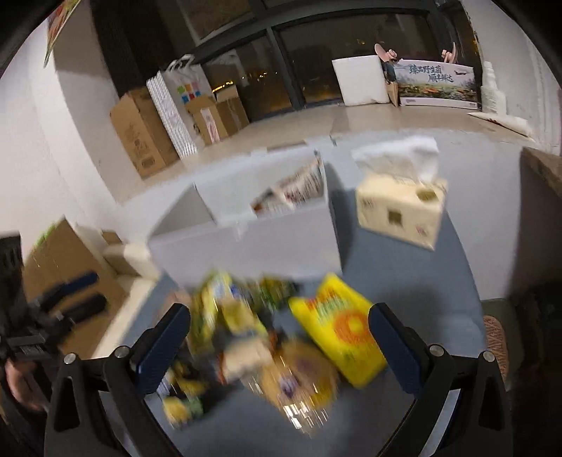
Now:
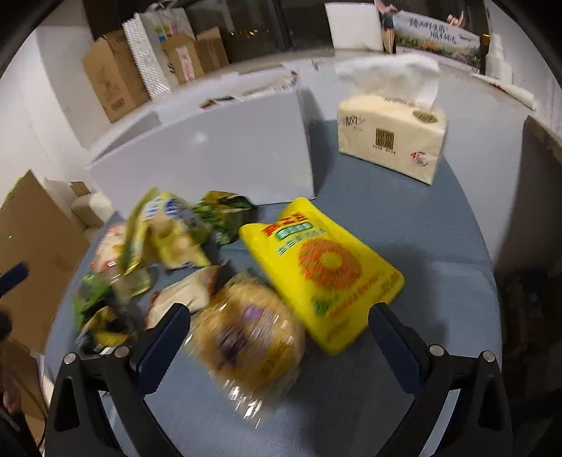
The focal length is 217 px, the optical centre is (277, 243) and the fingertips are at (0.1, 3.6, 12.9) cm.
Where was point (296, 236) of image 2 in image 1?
[331, 310]
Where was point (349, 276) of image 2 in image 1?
[368, 334]
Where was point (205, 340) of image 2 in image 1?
[272, 386]
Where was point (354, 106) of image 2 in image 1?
[370, 191]
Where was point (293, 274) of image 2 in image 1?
[330, 336]
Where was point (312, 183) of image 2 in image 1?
[339, 260]
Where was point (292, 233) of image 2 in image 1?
[328, 308]
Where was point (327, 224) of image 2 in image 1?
[353, 298]
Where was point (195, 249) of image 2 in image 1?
[256, 321]
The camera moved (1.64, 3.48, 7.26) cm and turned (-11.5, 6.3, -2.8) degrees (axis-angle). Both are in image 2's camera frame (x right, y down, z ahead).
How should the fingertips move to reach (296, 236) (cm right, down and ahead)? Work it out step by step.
Match in image 1: (331, 310)
Lens distortion: too large to triangulate
Depth ≈ 16.8 cm
Right of the camera = (x − centre x) × depth / focal length = (296 − 277) × 16.8 / 217 = 1.5 cm
Down from the camera = (y − centre y) × depth / focal length = (236 − 243) × 16.8 / 217 = -0.5 cm
From the fingertips = (right, down, depth) − fingertips = (1.5, -0.5, 16.8) − (0.1, 3.6, 12.9) = (1.4, -4.1, 3.9) cm
Would the fingertips close on that exact spot? no
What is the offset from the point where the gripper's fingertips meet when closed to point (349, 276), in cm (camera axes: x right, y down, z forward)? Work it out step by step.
Match in image 1: (368, 334)
Lens distortion: too large to triangulate
Depth ≈ 14.7 cm
Right of the camera ≈ 5.1 cm
Down from the camera ≈ 2.4 cm
From the fingertips = (right, down, depth) − fingertips = (5.1, 2.4, 14.7) − (0.1, 3.6, 12.9) = (5.0, -1.2, 1.8) cm
Would the fingertips close on that exact spot? no
